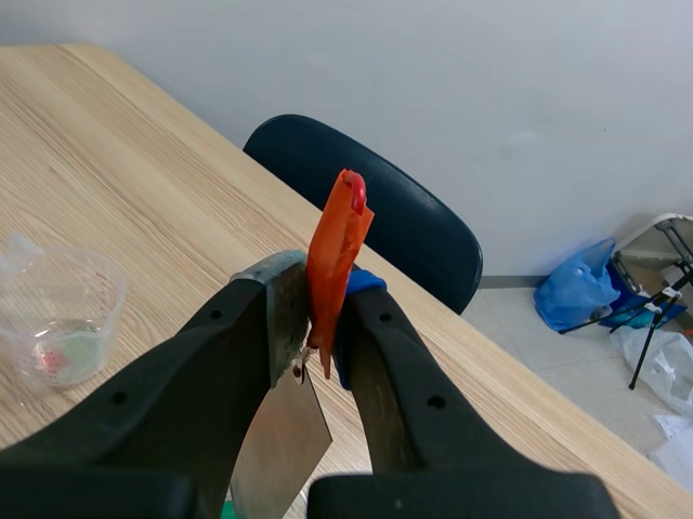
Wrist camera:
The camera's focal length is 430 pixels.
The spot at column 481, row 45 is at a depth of 100.3 cm.
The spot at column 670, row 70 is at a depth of 124.1 cm.
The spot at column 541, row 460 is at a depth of 47.1 cm.
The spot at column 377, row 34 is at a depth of 90.9 cm.
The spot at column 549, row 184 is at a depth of 147.9 cm.
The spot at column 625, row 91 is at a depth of 125.0 cm.
